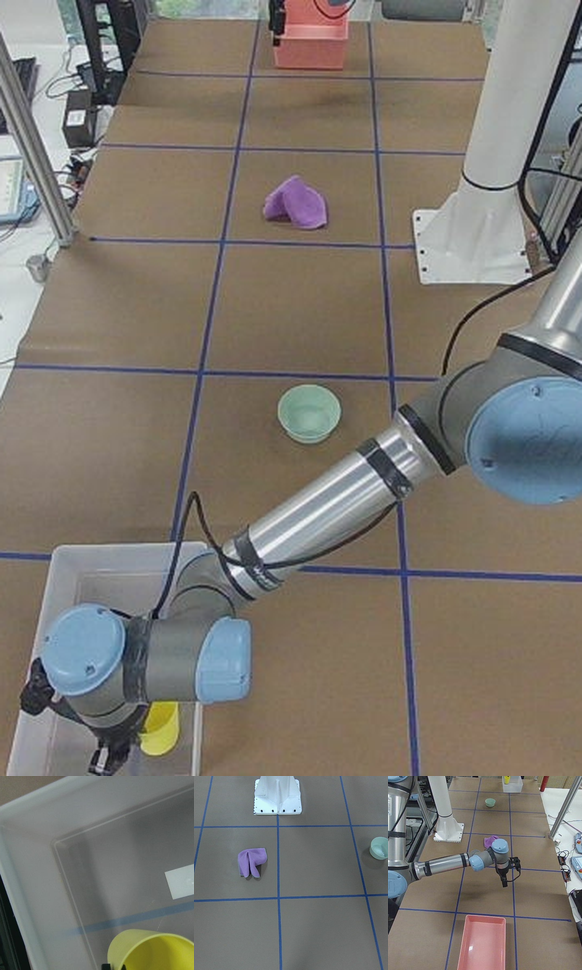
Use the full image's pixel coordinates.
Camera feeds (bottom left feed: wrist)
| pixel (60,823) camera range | 8.7 inches |
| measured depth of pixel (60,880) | 9.9 inches |
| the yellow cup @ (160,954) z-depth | 8.6 inches |
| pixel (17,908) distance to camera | 6.1 inches |
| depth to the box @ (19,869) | 7.0 inches |
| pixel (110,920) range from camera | 9.5 inches |
